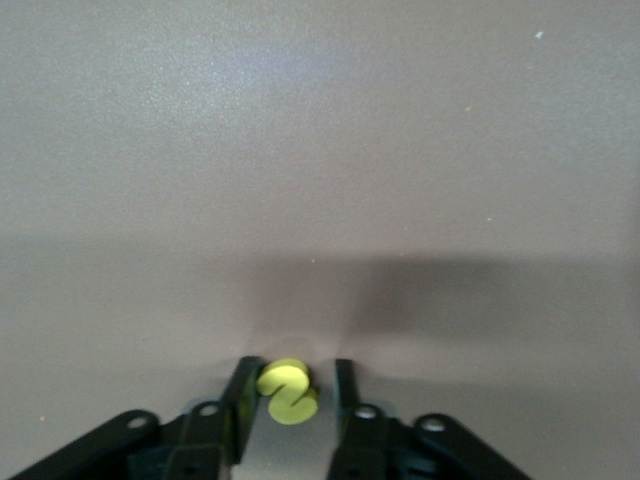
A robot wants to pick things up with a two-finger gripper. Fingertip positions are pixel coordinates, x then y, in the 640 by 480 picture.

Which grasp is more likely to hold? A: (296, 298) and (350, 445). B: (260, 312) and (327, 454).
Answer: B

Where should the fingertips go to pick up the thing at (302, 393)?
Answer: [[245, 402], [338, 370]]

